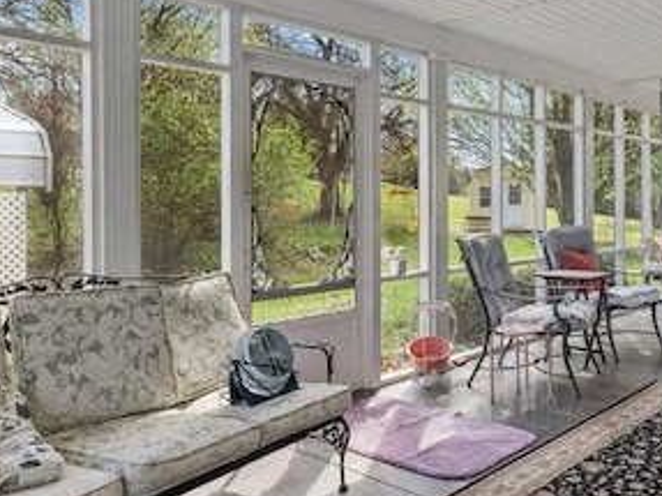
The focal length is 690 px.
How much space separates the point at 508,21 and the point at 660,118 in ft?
13.3

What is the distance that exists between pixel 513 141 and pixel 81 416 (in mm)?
4417

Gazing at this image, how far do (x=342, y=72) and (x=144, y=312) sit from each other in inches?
88.6

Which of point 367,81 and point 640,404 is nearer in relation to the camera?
point 640,404

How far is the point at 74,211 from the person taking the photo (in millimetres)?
3782

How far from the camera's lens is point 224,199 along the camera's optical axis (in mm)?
4368

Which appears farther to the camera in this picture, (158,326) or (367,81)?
(367,81)

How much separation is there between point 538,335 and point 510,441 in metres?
1.06

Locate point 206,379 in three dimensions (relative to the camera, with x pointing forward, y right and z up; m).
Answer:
(3.52, -0.55, -0.62)

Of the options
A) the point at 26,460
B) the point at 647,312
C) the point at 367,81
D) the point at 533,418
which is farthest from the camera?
the point at 647,312

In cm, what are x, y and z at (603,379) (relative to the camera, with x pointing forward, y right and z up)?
(488, 203, -98)

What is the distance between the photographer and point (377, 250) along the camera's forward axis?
5.06 metres

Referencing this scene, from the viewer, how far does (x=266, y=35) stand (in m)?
4.48

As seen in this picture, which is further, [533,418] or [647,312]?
[647,312]

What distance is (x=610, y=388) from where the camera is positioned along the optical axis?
4.63 metres

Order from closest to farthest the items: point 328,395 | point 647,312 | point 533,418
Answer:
point 328,395
point 533,418
point 647,312

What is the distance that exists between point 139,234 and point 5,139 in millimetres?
750

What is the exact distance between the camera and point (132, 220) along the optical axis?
12.7 feet

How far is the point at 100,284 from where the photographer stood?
145 inches

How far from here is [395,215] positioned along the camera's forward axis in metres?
5.27

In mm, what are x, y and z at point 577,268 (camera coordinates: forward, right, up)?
(5646, 2133, -184)

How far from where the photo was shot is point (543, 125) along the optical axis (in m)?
6.45

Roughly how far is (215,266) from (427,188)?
73.9 inches
